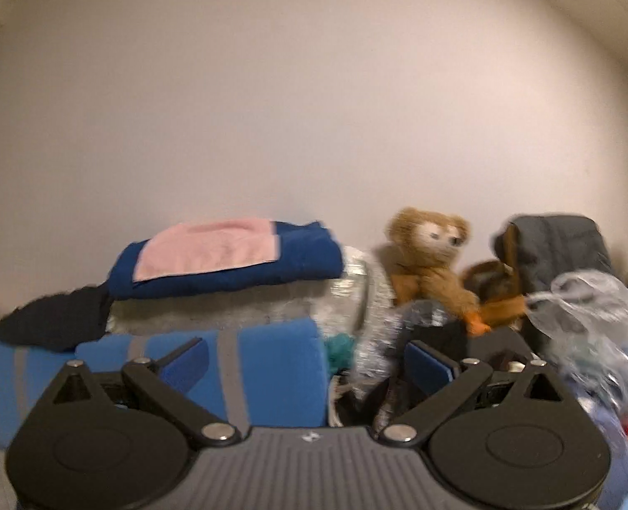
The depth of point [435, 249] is 79.9 cm.
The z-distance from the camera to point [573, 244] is 75.0 cm.
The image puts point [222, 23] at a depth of 70.5 cm.
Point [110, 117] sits 72.1 cm from the camera.
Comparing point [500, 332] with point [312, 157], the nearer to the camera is point [500, 332].
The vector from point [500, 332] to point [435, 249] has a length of 28.7 cm.
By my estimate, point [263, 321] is 72.4 cm from the camera.
